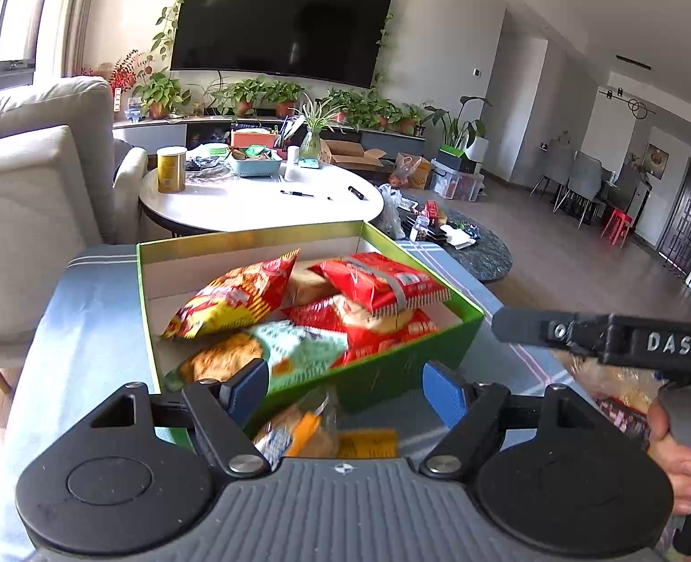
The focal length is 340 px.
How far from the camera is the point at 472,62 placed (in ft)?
9.020

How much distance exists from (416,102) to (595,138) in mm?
3568

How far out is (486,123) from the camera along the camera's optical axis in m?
3.663

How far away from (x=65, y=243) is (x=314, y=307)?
1.377 ft

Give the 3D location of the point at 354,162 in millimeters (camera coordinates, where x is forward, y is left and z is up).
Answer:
(2242, -61, 817)

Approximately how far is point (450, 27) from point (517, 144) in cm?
191.3

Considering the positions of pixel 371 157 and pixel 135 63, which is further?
pixel 371 157

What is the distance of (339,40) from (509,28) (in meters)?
2.505

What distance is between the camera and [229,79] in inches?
79.56

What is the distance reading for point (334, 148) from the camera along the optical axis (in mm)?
2327

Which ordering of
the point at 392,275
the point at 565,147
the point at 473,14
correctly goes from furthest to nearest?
the point at 565,147, the point at 473,14, the point at 392,275

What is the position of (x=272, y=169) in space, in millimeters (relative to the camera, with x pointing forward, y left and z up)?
(1014, 231, 352)

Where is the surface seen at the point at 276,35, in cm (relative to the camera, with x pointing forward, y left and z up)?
(192.8, 49.0, 177.2)

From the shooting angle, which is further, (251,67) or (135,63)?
(251,67)

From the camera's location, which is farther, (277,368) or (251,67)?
(251,67)

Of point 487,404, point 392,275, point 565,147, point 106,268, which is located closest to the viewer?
point 487,404

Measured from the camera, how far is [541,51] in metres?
2.983

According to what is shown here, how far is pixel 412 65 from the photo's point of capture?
8.285ft

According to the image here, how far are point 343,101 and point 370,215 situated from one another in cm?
191.9

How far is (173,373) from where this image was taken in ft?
0.719

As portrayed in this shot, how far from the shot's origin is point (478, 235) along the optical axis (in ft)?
3.878

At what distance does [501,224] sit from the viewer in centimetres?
260.9

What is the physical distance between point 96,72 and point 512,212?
3.749 m
